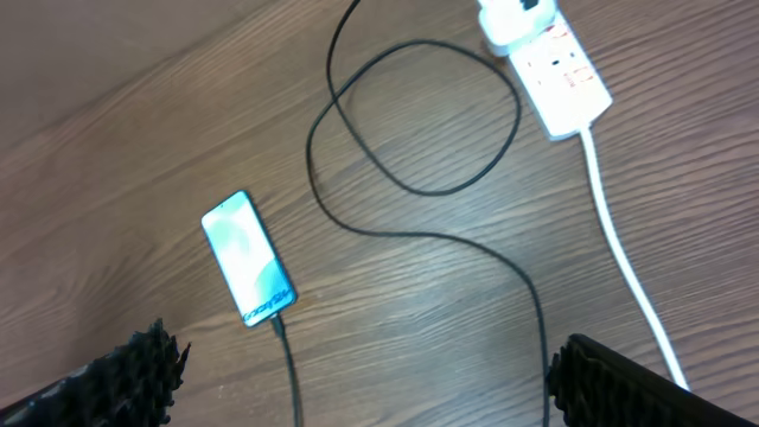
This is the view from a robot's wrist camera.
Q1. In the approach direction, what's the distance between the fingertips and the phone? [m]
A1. 0.310 m

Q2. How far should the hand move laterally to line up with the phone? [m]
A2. left: 0.142 m

